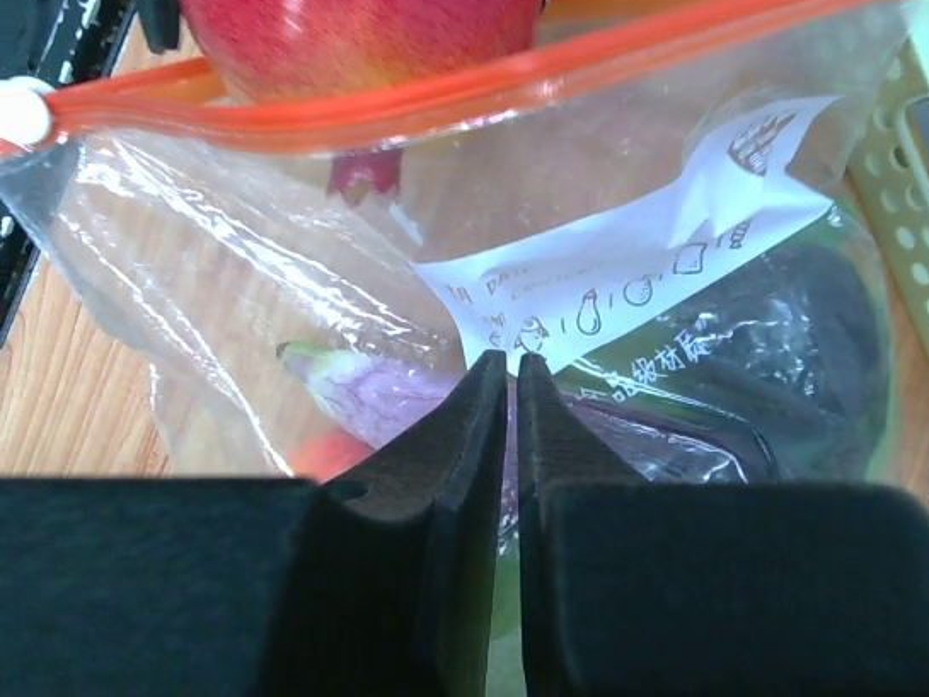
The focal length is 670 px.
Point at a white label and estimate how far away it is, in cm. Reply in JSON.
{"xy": [558, 292], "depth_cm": 16.5}
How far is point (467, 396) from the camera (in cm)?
11.4
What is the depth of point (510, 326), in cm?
16.5
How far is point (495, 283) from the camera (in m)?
0.162
